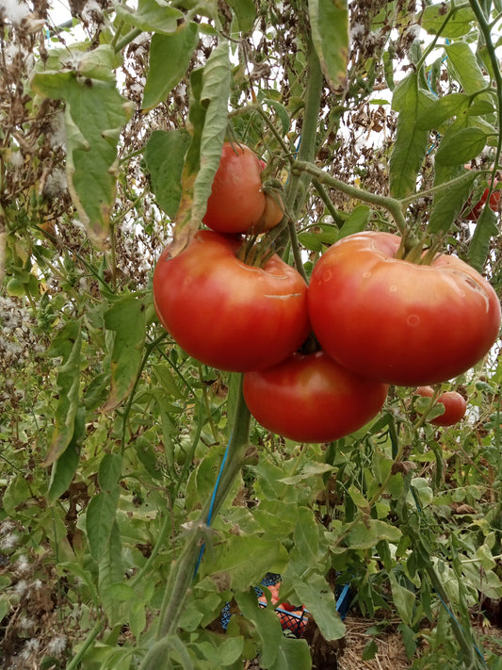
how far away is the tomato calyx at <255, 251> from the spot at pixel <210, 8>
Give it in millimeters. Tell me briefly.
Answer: About 149 millimetres apart.
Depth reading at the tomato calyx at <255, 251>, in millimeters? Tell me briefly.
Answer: Somewhere near 522 millimetres.
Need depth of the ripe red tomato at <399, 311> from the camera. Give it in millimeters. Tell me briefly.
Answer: The ripe red tomato at <399, 311> sits about 463 millimetres away.
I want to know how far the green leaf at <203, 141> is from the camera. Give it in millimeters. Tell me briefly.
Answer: That's 422 millimetres.
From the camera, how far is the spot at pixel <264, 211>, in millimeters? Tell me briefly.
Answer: 518 millimetres or so.
